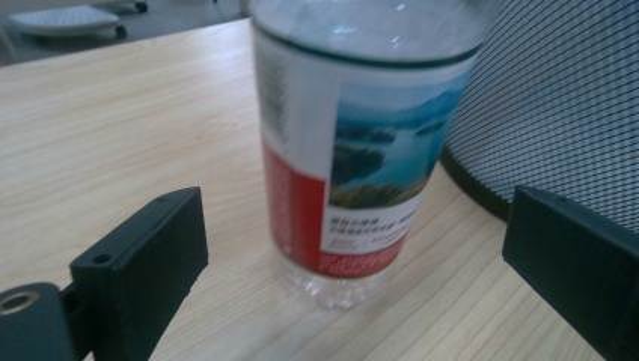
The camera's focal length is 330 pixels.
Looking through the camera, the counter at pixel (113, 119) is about 255 mm away.
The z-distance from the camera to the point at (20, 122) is 245 mm.
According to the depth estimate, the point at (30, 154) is 225 mm from the camera.
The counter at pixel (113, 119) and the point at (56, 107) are 50 mm apart.
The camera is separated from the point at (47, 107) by 258 mm.
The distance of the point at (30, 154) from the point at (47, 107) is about 55 mm.
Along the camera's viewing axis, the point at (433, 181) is 237 mm out.
